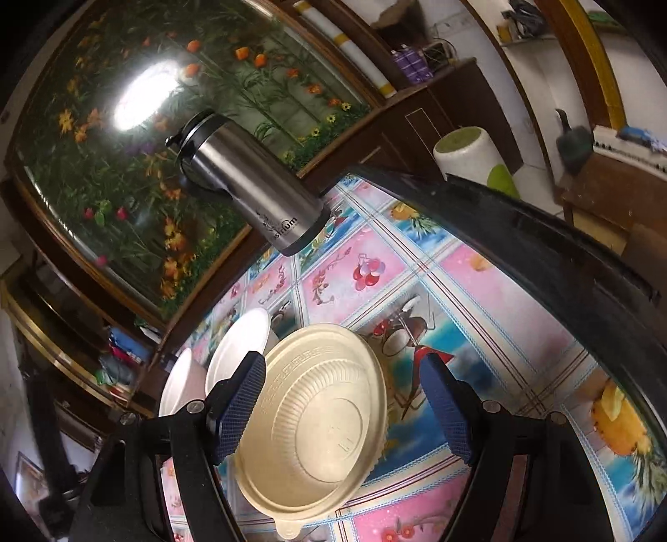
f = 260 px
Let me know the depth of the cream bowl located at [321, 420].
~19.2 cm
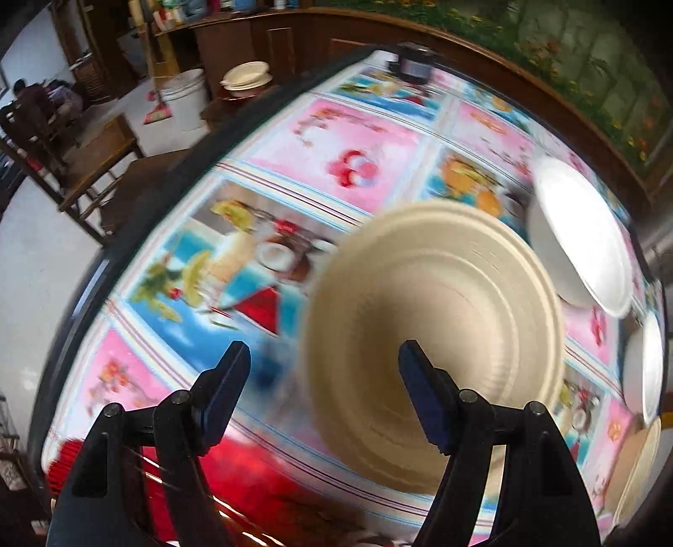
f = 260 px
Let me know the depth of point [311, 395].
~9.5 cm
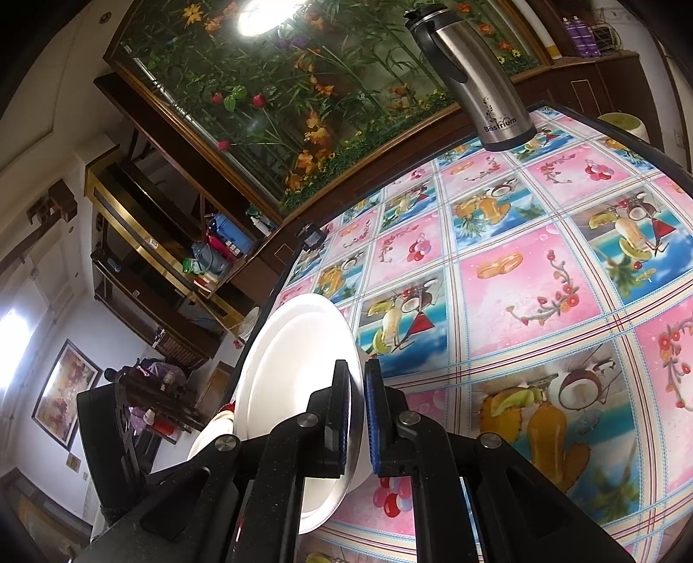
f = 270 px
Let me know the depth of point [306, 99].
~106.3 cm
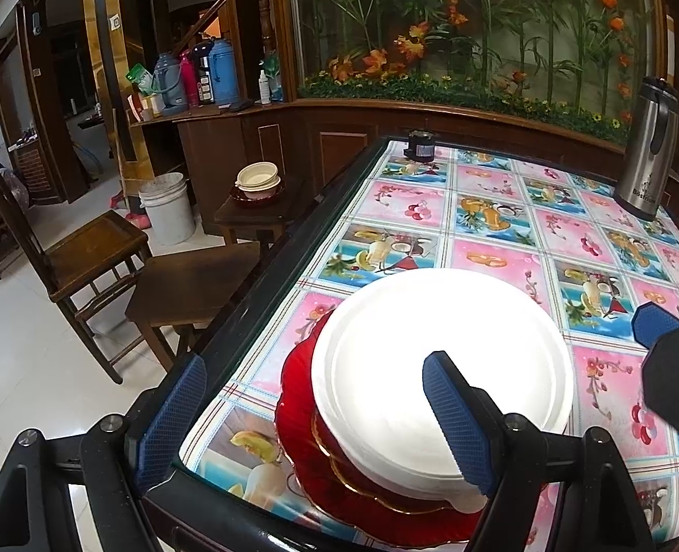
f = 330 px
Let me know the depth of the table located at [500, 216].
~46.6 cm
